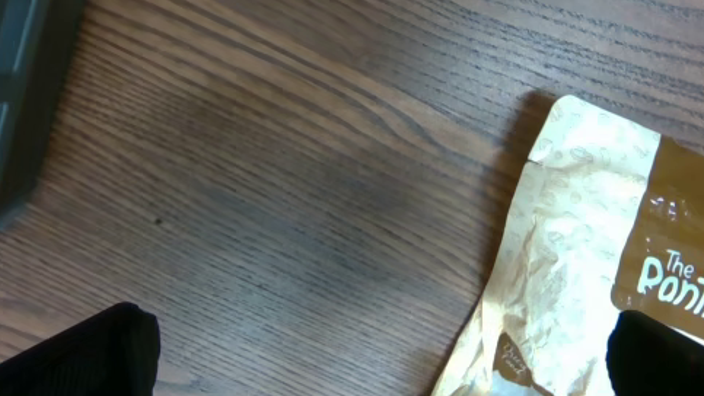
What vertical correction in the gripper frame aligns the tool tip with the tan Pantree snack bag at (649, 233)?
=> down 2.7 centimetres
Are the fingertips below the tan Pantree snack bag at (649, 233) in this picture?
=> yep
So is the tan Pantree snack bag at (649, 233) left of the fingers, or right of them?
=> right
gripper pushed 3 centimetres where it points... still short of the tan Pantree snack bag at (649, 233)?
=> yep
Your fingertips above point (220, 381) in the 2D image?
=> yep
